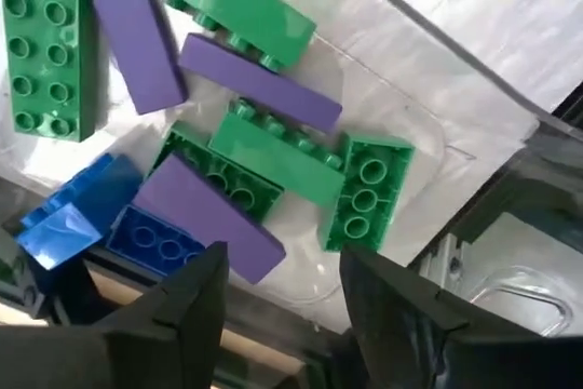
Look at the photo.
Estimate depth: the long purple brick near x=132, y=19. A rough figure will do.
=> about 15cm
How long is the small blue brick near x=69, y=223 please? A rough figure will do.
=> about 7cm
How far off is the purple block near x=177, y=196 from whoever took this picture? A rough figure will do.
=> about 17cm
